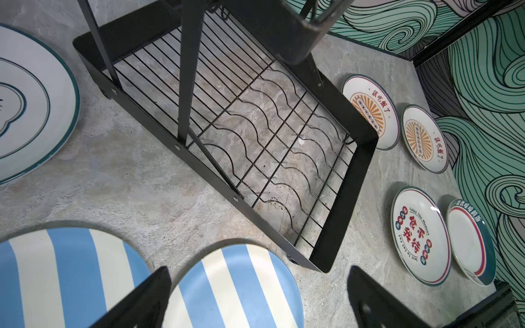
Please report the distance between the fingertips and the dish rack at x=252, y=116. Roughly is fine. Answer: approximately 0.28 m
